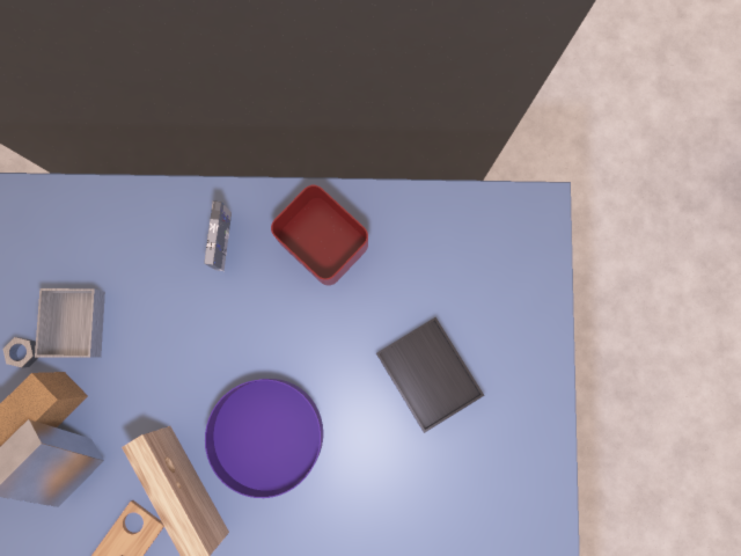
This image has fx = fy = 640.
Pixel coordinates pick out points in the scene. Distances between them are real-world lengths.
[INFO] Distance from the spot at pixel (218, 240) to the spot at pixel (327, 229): 0.133 m
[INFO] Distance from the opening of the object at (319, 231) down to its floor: 0.052 m
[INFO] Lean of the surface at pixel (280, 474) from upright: 90 deg
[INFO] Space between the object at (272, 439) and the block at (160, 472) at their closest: 0.030 m
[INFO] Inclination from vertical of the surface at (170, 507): 90 deg
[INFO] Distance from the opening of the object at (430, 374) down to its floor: 0.012 m
